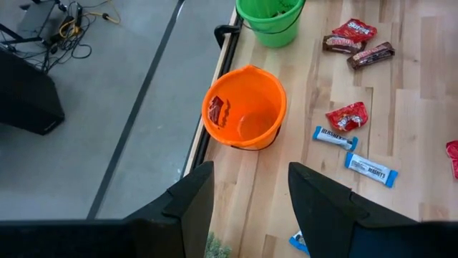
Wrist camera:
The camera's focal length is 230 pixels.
Question: Tell me: right or left, which way does the red crinkly candy packet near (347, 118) have to move to be centred across the width of the photo?
Answer: left

Question: Given that the orange basket near (244, 106) won't move, must the red crinkly candy packet go left or right to reach it?
Answer: left

Question: Can you confirm whether the red crinkly candy packet is narrower than 3 inches? (yes/no)
Answer: yes

